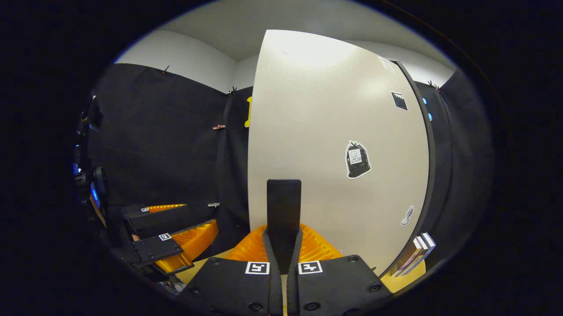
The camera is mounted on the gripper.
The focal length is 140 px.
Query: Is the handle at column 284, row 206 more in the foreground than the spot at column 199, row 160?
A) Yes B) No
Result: A) Yes
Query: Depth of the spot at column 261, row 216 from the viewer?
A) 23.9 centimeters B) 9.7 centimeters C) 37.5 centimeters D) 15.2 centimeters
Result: D) 15.2 centimeters
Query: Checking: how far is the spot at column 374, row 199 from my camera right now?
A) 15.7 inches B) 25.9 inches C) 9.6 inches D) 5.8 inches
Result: D) 5.8 inches
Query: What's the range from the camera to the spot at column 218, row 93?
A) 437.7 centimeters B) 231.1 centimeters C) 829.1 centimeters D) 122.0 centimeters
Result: D) 122.0 centimeters
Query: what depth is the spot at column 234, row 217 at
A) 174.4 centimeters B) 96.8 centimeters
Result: B) 96.8 centimeters
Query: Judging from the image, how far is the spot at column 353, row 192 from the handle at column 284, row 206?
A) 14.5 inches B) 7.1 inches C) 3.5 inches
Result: C) 3.5 inches
